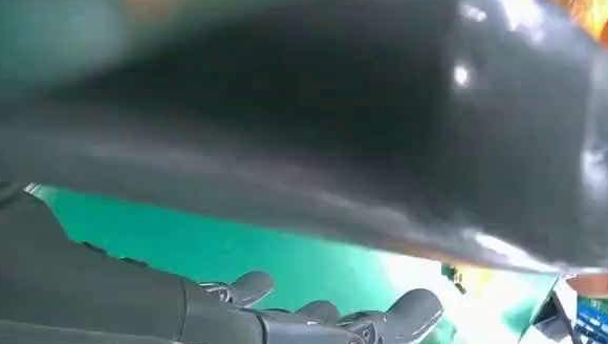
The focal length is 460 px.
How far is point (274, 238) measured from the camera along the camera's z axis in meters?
0.287

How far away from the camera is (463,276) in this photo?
0.480 metres

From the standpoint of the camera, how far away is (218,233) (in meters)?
0.256

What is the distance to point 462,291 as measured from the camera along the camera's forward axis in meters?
0.510

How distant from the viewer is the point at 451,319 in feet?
1.721
